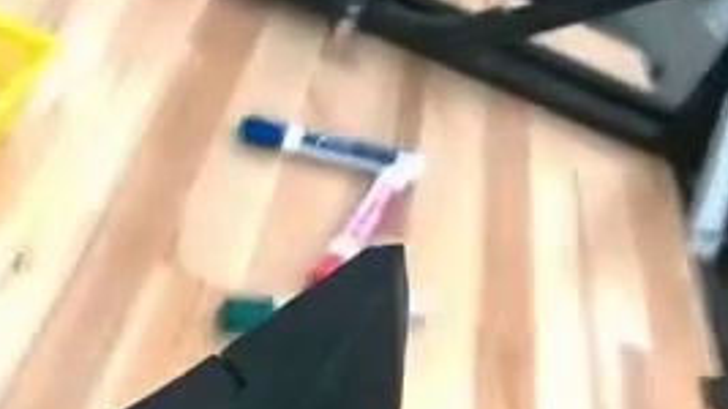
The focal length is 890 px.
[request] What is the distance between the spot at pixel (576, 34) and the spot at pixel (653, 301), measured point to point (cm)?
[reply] ~33.6 centimeters.
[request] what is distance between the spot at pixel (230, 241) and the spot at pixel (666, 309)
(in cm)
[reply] ~30.7 centimeters.
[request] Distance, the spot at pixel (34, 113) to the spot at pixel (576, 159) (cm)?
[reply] ~39.8 centimeters.
